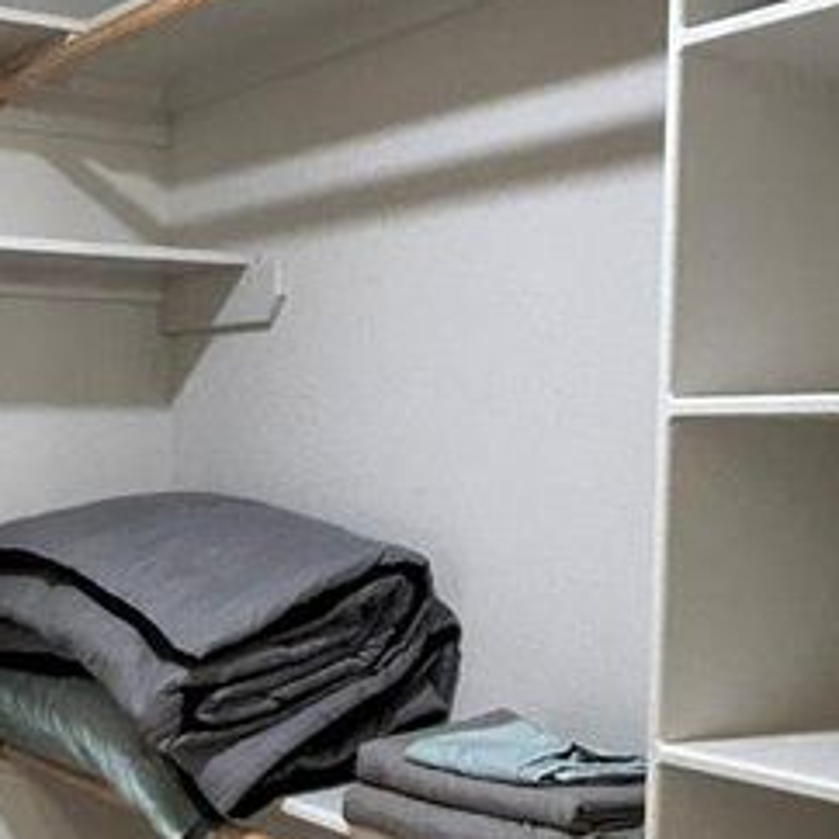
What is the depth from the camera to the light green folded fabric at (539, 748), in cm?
169.1
